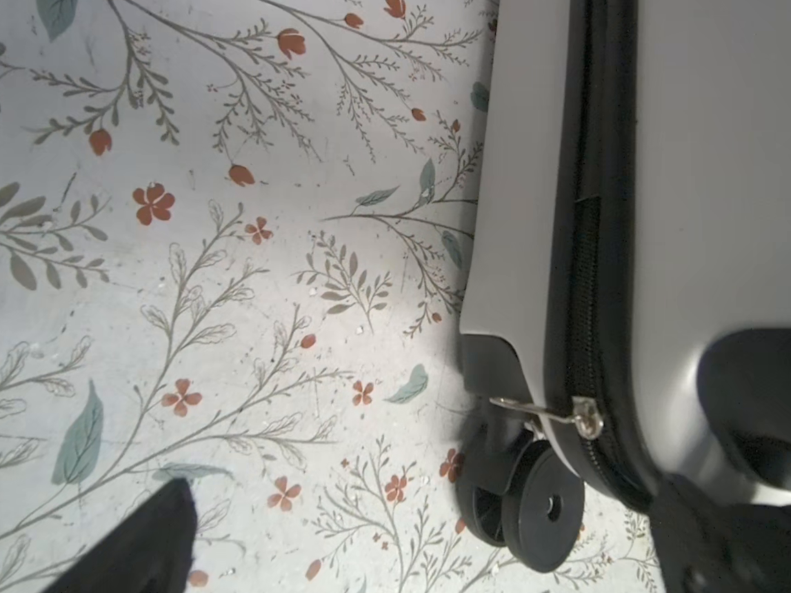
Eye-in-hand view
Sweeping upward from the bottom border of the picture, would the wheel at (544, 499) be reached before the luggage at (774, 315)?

yes

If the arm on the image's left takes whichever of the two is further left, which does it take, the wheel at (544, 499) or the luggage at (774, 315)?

the wheel

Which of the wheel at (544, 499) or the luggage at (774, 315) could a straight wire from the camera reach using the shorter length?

the luggage

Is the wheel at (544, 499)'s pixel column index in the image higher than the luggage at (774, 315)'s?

no

